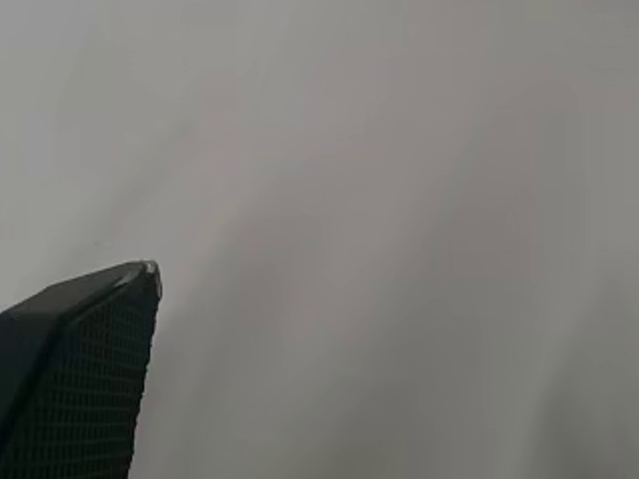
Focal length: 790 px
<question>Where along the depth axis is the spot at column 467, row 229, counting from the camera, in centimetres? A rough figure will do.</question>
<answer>It's roughly 17 centimetres from the lens.</answer>
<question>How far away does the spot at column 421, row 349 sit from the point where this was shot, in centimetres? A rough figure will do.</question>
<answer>Looks like 16 centimetres.</answer>
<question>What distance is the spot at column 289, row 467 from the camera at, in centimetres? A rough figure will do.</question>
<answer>14 centimetres.</answer>
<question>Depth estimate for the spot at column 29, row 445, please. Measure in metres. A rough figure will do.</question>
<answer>Somewhere near 0.07 metres.</answer>
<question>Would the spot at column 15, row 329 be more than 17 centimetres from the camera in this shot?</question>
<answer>no</answer>
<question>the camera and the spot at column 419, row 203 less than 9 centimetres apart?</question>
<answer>no</answer>
